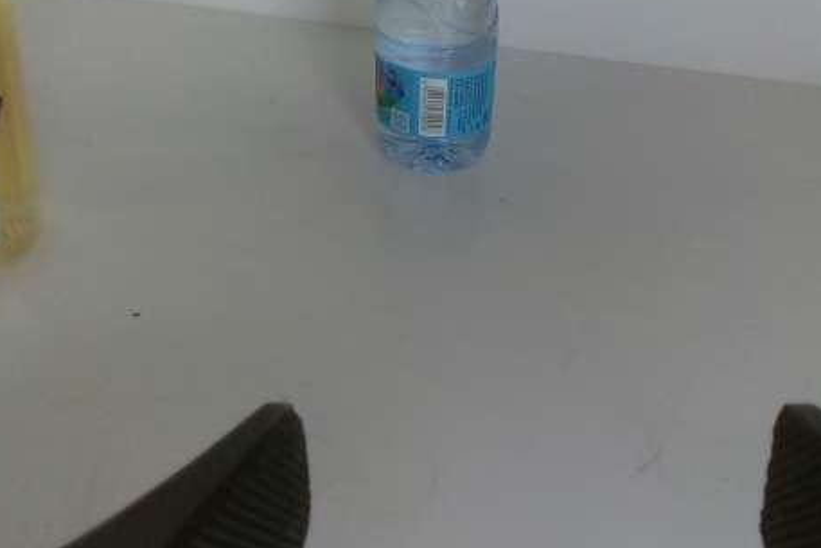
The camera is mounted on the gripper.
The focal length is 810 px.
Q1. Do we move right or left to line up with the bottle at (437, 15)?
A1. Pretty sure it's left.

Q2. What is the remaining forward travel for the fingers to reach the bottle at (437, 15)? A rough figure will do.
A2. About 0.31 metres, forward only.

